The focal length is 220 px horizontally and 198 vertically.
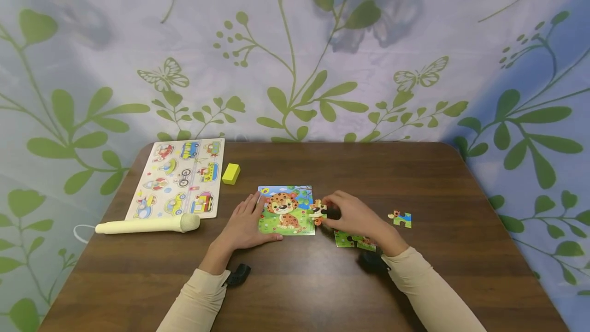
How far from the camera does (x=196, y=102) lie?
59.5 centimetres

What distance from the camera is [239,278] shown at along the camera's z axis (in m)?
0.436

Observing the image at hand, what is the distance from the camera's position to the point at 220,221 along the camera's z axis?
548 millimetres

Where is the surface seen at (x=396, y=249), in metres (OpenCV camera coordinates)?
(0.195, 0.169, 0.399)

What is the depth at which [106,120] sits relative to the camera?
1.891 ft

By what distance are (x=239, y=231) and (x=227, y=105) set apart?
1.258 ft

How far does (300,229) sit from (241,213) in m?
0.152

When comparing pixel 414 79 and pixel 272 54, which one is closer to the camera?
pixel 272 54

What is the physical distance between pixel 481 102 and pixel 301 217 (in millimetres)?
594

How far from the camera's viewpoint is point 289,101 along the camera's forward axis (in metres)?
0.567

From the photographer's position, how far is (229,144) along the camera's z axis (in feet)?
2.334

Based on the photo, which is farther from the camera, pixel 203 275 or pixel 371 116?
pixel 371 116

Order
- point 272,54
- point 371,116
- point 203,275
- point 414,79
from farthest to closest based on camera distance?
point 371,116 > point 414,79 > point 272,54 > point 203,275

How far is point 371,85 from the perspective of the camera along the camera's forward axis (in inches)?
21.05

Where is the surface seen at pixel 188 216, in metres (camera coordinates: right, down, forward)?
(-0.238, 0.126, 0.500)

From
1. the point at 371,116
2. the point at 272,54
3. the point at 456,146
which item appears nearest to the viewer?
the point at 272,54

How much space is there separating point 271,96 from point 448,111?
495 millimetres

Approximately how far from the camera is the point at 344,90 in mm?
548

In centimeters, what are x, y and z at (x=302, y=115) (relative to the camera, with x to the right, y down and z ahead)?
(3.2, -16.2, 61.7)

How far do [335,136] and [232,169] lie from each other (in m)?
0.345

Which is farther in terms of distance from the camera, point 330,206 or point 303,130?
point 303,130

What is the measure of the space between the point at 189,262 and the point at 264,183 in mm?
276

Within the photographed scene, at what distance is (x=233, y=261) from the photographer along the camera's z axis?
476 millimetres
